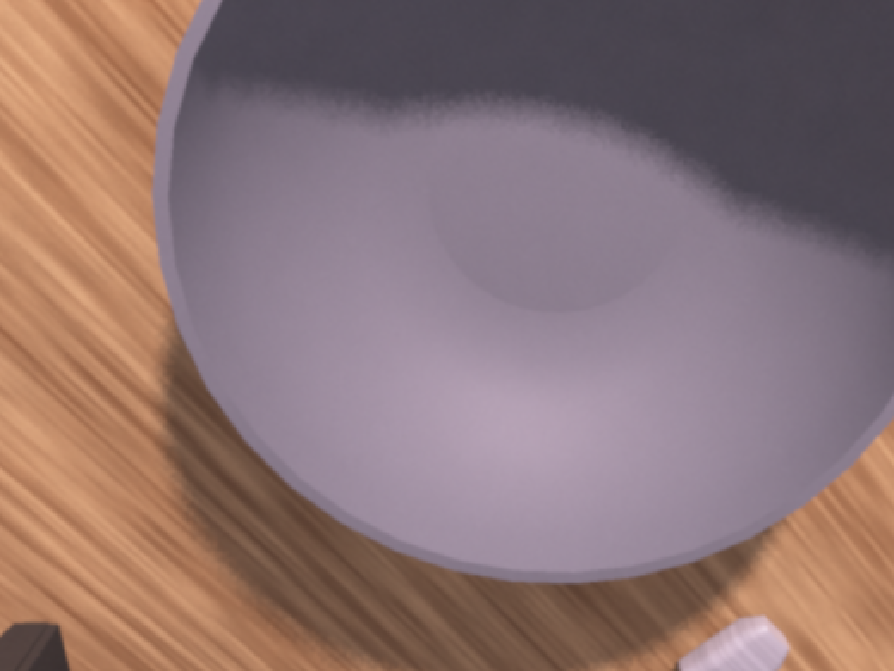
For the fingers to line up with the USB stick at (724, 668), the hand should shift 4.4 cm right.
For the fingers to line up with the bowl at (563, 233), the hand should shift 0.3 cm left.
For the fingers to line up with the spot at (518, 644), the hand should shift 1.6 cm left.
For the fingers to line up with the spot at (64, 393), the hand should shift 13.2 cm left.
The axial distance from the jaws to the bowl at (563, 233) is 15.2 cm.
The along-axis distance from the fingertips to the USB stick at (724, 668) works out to 14.5 cm.
